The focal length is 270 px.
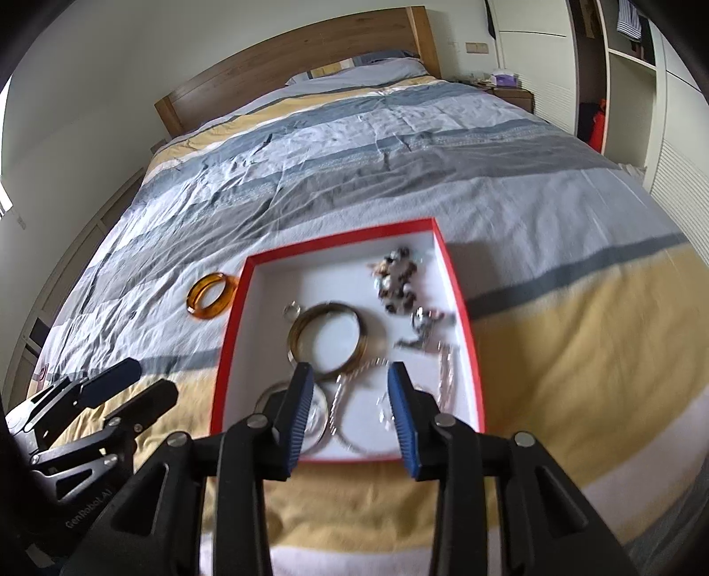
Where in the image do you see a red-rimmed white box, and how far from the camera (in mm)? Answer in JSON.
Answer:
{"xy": [341, 243], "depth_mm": 278}

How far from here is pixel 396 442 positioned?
18.0cm

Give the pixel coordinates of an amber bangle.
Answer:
[211,295]

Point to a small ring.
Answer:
(292,309)

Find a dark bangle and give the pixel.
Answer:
[328, 339]

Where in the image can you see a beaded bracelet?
(399, 283)

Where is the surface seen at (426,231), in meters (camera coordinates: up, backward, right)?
(0.067, -0.261, 0.077)

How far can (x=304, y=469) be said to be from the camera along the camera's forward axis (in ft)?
0.585

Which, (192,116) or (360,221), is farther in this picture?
(192,116)

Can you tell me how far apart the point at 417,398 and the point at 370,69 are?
1.584 metres

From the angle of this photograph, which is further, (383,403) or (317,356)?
(317,356)

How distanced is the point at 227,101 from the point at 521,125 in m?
1.705

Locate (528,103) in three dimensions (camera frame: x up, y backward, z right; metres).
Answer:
(1.168, -1.043, 1.061)

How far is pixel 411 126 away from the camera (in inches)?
21.66

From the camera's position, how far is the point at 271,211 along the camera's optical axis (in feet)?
1.403

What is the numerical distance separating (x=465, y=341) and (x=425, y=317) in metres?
0.042

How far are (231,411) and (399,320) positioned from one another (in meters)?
0.172

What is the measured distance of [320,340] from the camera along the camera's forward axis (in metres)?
0.250

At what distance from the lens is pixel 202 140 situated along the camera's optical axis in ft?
3.681

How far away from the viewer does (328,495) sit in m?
0.162

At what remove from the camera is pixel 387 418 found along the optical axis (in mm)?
194

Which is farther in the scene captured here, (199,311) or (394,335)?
(199,311)
